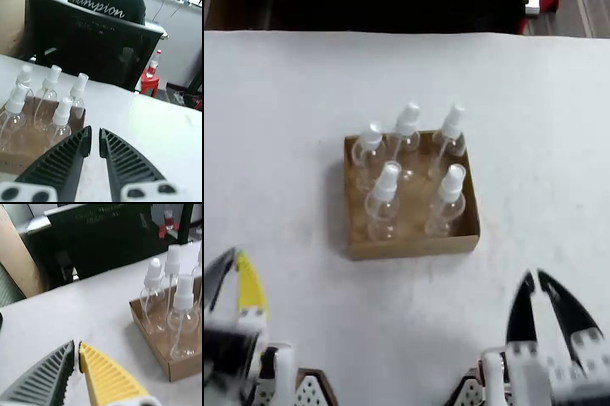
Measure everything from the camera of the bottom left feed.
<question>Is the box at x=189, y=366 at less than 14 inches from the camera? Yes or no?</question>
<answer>yes</answer>
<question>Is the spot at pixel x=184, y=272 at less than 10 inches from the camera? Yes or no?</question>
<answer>no</answer>
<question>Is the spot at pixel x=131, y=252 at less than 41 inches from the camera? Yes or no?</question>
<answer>yes</answer>
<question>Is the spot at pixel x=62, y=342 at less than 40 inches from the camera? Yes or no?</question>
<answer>yes</answer>
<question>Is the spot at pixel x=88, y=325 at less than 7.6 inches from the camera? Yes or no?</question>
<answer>no</answer>
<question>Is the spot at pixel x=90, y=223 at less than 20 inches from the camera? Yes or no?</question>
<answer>no</answer>
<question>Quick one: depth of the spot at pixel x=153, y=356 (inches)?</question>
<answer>12.5 inches</answer>
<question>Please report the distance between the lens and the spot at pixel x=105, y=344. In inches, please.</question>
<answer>14.3 inches</answer>
